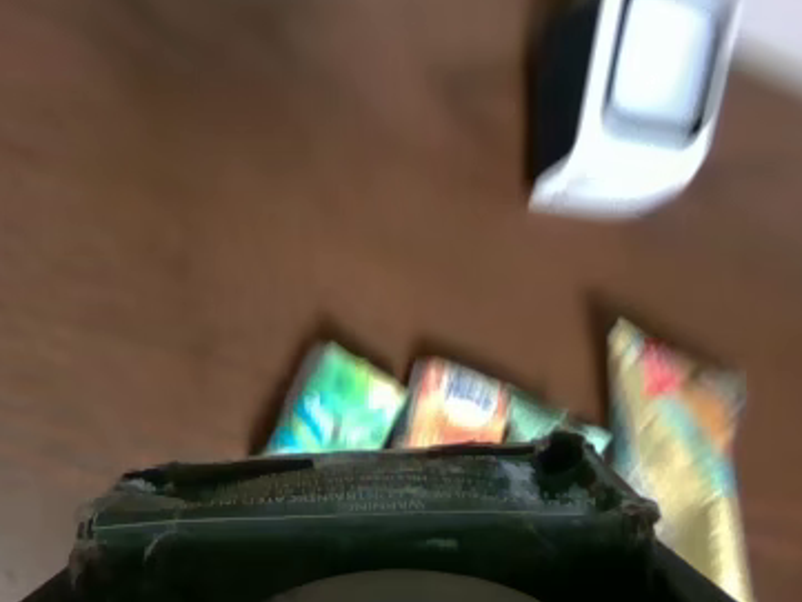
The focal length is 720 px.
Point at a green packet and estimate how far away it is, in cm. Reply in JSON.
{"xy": [343, 407], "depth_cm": 34.4}
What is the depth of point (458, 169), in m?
0.414
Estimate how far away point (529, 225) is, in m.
0.431
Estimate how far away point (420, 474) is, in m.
0.083
